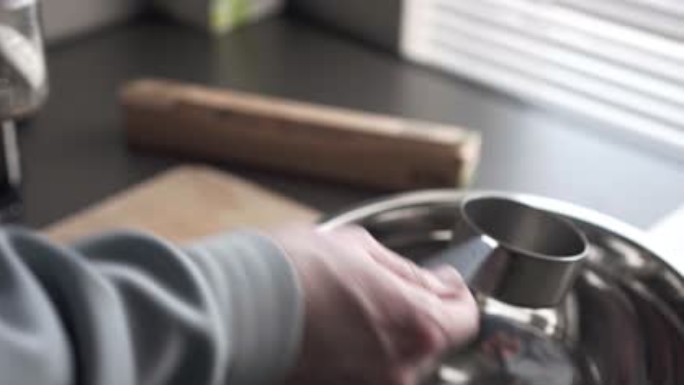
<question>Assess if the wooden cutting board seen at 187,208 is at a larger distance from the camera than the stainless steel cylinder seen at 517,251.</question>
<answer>yes</answer>
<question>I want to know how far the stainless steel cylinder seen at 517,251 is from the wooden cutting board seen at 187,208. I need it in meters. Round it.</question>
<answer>approximately 0.28m</answer>
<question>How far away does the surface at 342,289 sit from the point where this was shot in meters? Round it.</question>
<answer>approximately 0.78m</answer>
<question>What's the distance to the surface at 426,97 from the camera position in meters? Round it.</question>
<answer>approximately 1.28m</answer>
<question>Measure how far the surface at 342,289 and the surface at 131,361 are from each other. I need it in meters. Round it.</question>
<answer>approximately 0.12m</answer>
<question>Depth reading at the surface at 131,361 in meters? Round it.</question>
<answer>approximately 0.71m</answer>
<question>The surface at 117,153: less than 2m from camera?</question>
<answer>yes</answer>
